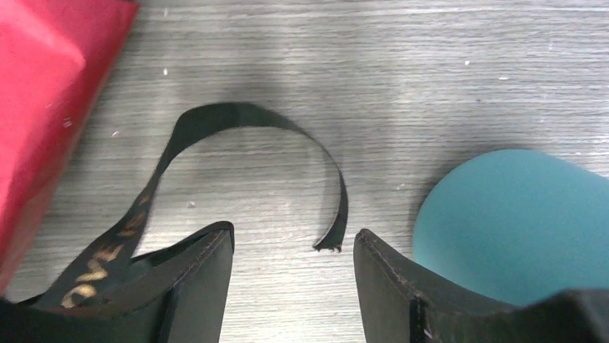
- Along the direction of approach, how far does the black ribbon at [213, 117] lie ahead of the tips in cm? Roughly is fine. Say it as you would aloud.
- Seven centimetres.
- My fingers vs the teal vase at [532, 229]: how far apart, left to right in cm? Roughly is fine. Say it as you would aloud.
- Nine centimetres right.
